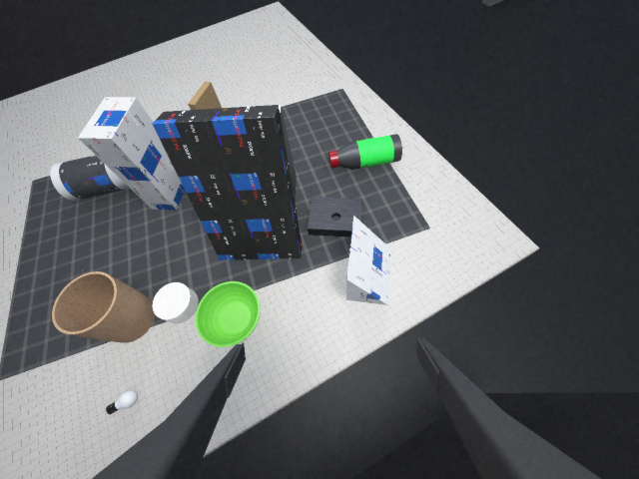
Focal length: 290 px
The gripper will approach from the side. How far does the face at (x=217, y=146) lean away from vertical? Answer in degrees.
16°

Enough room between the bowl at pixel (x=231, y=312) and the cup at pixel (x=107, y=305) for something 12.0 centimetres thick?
no

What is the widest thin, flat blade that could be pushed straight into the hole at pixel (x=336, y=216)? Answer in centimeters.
1.5 centimetres

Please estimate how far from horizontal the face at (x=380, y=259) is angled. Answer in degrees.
56°

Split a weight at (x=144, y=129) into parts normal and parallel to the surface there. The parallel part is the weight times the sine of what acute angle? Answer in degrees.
90°

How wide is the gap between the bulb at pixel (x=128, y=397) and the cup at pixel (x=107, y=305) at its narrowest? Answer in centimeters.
6.6 centimetres

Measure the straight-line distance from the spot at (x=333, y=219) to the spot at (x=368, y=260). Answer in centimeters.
11.4 centimetres

